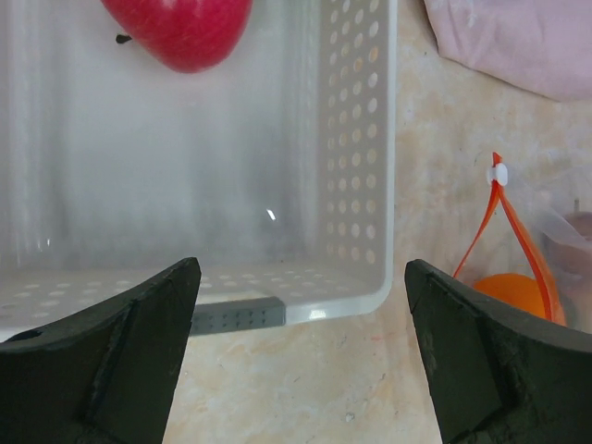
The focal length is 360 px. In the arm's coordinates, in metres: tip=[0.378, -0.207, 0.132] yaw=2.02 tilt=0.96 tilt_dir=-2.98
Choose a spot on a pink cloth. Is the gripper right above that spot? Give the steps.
Pink cloth: pixel (533, 43)
Spot straight below the gripper: (244, 255)
Gap right in the image ≈ 0.236 m
Gap up in the image ≈ 0.175 m
Image right, in the arm's axes = (cos(yaw), sin(yaw)) = (cos(2.02), sin(2.02)) = (-0.434, 0.901)
Image up, in the arm's axes = (-sin(yaw), cos(yaw)) = (-0.901, -0.434)
Move = gap right × image right + gap up × image up = 0.236 × (-0.434, 0.901) + 0.175 × (-0.901, -0.434) = (-0.260, 0.137) m
Target = tip + move = (0.378, -0.207) + (-0.260, 0.137) = (0.118, -0.070) m
Distance to move = √((-0.260)² + 0.137²) = 0.294 m
Lined up (within 0.02 m)? 0.294 ≥ 0.02, so no
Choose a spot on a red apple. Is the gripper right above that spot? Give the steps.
Red apple: pixel (190, 34)
Spot straight below the gripper: (244, 255)
Gap right in the image ≈ -0.042 m
Gap up in the image ≈ 0.115 m
Image right, in the arm's axes = (cos(yaw), sin(yaw)) = (cos(2.02), sin(2.02)) = (-0.434, 0.901)
Image up, in the arm's axes = (-sin(yaw), cos(yaw)) = (-0.901, -0.434)
Move = gap right × image right + gap up × image up = -0.042 × (-0.434, 0.901) + 0.115 × (-0.901, -0.434) = (-0.085, -0.088) m
Target = tip + move = (0.378, -0.207) + (-0.085, -0.088) = (0.293, -0.295) m
Distance to move = √((-0.085)² + (-0.088)²) = 0.122 m
Lined up (within 0.02 m)? 0.122 ≥ 0.02, so no
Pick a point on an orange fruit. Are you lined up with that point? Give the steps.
Orange fruit: pixel (512, 289)
Spot straight below the gripper: (244, 255)
Gap right in the image ≈ 0.218 m
Gap up in the image ≈ -0.032 m
Image right, in the arm's axes = (cos(yaw), sin(yaw)) = (cos(2.02), sin(2.02)) = (-0.434, 0.901)
Image up, in the arm's axes = (-sin(yaw), cos(yaw)) = (-0.901, -0.434)
Move = gap right × image right + gap up × image up = 0.218 × (-0.434, 0.901) + (-0.032) × (-0.901, -0.434) = (-0.066, 0.210) m
Target = tip + move = (0.378, -0.207) + (-0.066, 0.210) = (0.312, 0.003) m
Distance to move = √((-0.066)² + 0.210²) = 0.220 m
Lined up (within 0.02 m)? 0.220 ≥ 0.02, so no
